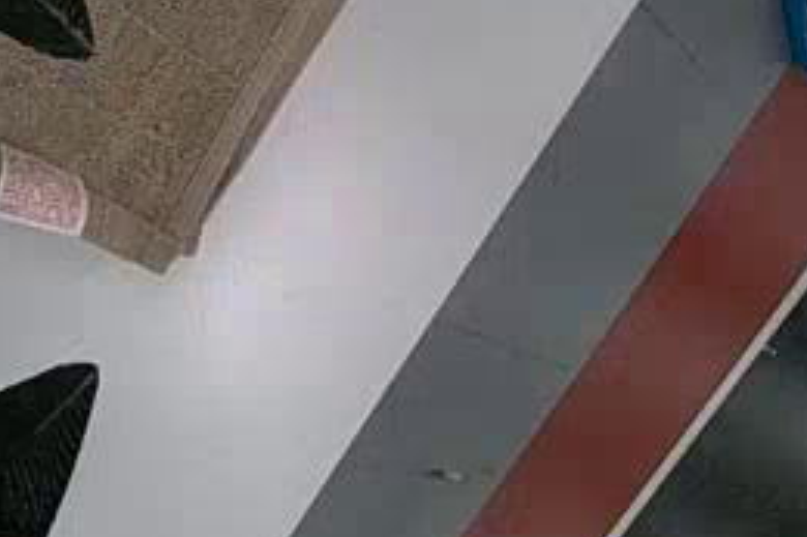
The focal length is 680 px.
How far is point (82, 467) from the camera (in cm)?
27.9
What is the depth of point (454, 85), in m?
0.29
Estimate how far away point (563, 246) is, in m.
1.66
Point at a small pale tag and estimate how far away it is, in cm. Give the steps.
Position in the image: (41, 197)
Edges: (33, 224), (48, 164)
Apparent size = √((48 − 33)² + (224 − 164)²) = 62 px
True size ≈ 1.9 cm
Depth = focal length × true size ÷ apparent size = 680 × 1.9 ÷ 62 = 20.8 cm
